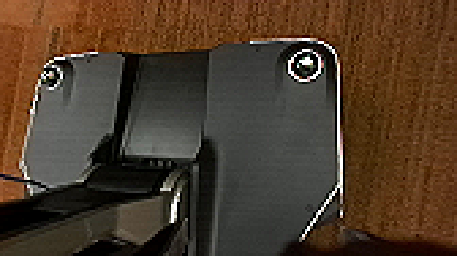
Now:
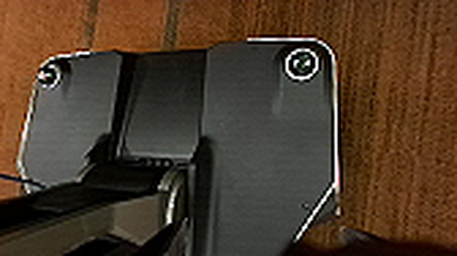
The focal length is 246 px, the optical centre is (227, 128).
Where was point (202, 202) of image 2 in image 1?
[206, 202]
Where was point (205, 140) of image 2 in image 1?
[208, 141]
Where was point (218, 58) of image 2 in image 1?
[219, 60]
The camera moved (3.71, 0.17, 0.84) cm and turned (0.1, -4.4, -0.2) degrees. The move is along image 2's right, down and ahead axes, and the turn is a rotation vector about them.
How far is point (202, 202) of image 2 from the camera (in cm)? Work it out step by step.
In image 1: (206, 202)
Lens distortion: small
Without the rotation = (206, 202) rotated by (-0.1, 4.4, 0.2) degrees = (225, 202)
Parallax in x = 225 - 202 = 23 px
Pixels from centre = 225 - 227 = -2 px
Depth = (focal length × move right - pixels from centre × move ahead) / parallax = (246 × 3.71 - (-2) × 0.84) / 23 = (912.66 - (-1.68)) / 23 = 914.34 / 23 = 39.8 cm
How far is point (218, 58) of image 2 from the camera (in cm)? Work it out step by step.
In image 1: (219, 60)
Lens distortion: small
Without the rotation = (219, 60) rotated by (-0.1, 4.4, 0.2) degrees = (238, 60)
Parallax in x = 238 - 218 = 20 px
Pixels from centre = 238 - 227 = 11 px
Depth = (focal length × move right - pixels from centre × move ahead) / parallax = (246 × 3.71 - 11 × 0.84) / 20 = (912.66 - 9.24) / 20 = 903.42 / 20 = 45.2 cm
